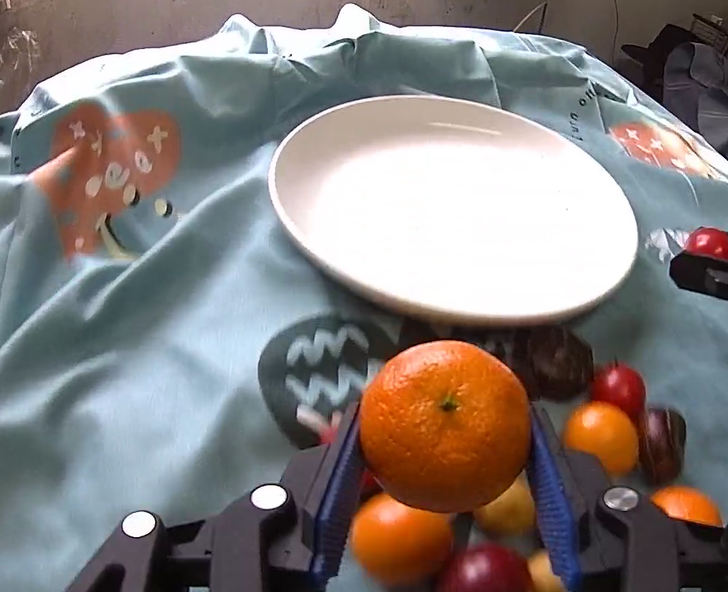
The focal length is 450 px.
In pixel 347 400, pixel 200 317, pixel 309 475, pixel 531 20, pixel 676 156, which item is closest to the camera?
pixel 309 475

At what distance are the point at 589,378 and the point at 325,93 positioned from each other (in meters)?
0.33

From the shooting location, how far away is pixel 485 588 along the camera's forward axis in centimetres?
13.0

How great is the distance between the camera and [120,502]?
16.5 centimetres

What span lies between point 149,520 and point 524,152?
376 millimetres

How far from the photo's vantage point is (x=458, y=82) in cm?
41.2

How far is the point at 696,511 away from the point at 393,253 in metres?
0.22

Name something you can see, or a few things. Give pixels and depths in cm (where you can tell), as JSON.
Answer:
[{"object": "plate", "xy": [327, 228], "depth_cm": 27.9}, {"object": "tomato", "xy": [709, 242], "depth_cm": 16.6}, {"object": "light blue tablecloth", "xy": [42, 390]}, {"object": "dark red plum", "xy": [484, 586], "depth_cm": 13.0}]

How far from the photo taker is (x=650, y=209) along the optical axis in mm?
306

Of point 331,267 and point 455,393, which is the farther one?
point 331,267

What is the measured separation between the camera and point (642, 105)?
0.46 meters

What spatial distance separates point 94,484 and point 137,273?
0.12m

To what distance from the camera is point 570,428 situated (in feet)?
0.61

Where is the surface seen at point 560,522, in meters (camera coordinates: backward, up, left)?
(-0.070, -0.043, -0.035)

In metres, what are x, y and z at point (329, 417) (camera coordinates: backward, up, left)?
(-0.202, -0.055, 0.017)

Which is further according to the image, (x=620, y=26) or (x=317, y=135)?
(x=620, y=26)

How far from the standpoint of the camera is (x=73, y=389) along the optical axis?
0.19m

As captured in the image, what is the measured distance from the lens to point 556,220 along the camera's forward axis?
0.31 m
